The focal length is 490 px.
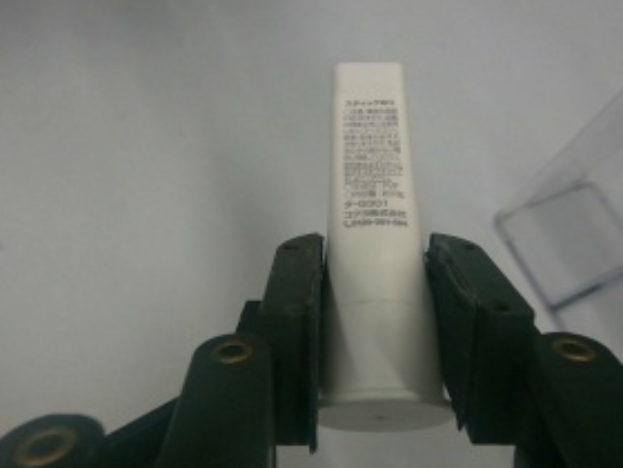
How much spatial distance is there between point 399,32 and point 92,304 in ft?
0.590

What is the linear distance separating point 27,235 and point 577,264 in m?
0.183

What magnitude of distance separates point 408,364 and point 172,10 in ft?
0.650

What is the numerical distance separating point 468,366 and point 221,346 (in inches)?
1.42

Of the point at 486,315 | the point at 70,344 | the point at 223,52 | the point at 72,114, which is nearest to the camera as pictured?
the point at 486,315

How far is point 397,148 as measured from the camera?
3.70 inches

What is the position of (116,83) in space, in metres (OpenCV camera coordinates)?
(-0.076, -0.059, 0.193)

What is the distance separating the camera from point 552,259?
0.186m

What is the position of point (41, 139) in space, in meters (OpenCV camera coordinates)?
(-0.096, -0.034, 0.178)

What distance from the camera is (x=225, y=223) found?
0.174 m

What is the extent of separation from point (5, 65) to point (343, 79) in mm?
153

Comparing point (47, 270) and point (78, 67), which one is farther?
point (78, 67)

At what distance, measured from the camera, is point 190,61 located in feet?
0.670

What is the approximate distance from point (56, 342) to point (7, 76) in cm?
10.6

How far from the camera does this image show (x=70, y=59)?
0.195 metres

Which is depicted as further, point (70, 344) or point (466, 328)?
point (70, 344)

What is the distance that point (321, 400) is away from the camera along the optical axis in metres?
0.077

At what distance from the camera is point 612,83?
239mm

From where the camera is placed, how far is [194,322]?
15.6 cm

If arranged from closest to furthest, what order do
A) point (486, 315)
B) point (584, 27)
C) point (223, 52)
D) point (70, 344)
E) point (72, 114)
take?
point (486, 315), point (70, 344), point (72, 114), point (223, 52), point (584, 27)

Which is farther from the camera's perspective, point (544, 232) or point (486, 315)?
point (544, 232)

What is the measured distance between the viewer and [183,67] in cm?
20.2

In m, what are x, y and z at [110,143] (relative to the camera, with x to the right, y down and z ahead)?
(-0.073, -0.033, 0.181)
